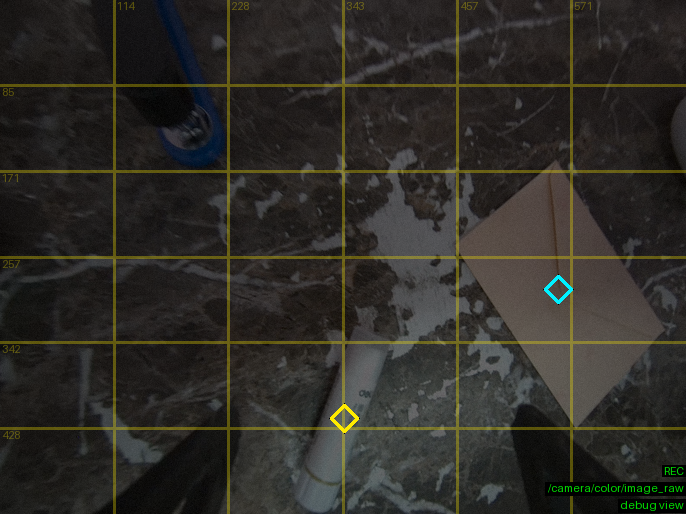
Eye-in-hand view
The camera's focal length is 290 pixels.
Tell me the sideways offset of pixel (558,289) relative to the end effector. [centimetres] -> About 14.4 cm to the right.
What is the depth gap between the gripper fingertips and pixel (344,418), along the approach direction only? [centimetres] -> 5.0 cm in the pointing direction.
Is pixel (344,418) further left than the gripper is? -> yep
